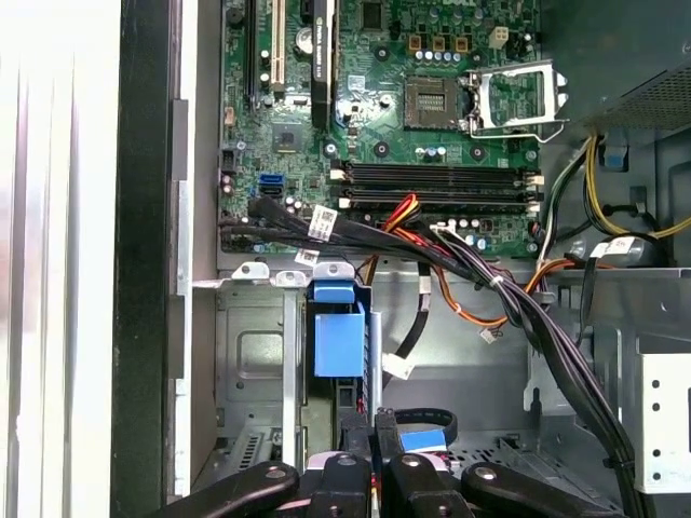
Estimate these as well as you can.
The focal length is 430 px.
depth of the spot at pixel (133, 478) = 16 cm.
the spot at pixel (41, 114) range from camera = 32 cm.
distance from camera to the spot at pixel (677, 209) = 33 cm.
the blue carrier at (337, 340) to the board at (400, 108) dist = 22 cm.
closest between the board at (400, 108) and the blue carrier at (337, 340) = The blue carrier.
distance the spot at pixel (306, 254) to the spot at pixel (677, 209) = 29 cm.
